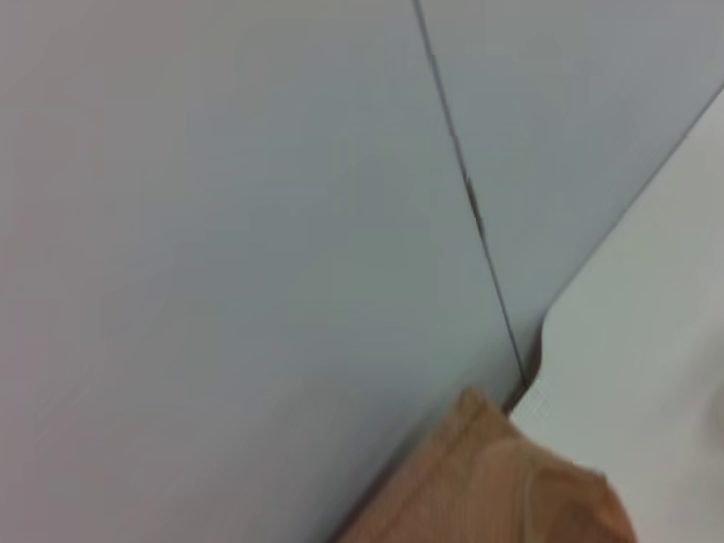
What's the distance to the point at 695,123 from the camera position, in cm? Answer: About 59.7 cm from the camera.
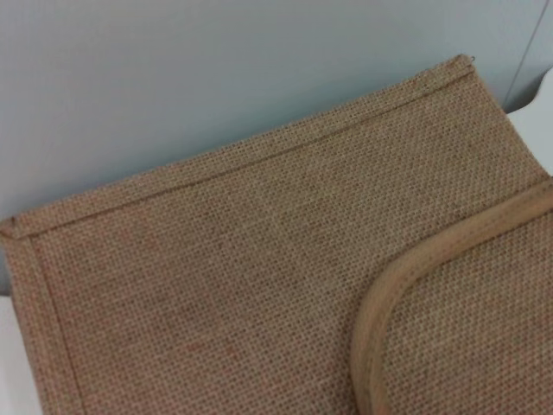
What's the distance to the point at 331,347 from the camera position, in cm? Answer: About 21.8 cm from the camera.
